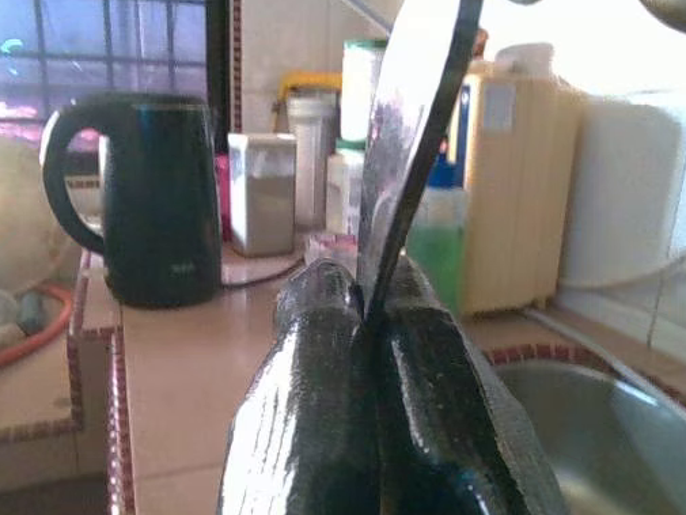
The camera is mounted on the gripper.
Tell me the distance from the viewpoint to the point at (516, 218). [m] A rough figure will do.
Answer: Estimated at 0.64 meters.
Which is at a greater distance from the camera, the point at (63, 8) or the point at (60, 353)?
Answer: The point at (63, 8), I'd say.
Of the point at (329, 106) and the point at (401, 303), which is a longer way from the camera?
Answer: It would be the point at (329, 106).
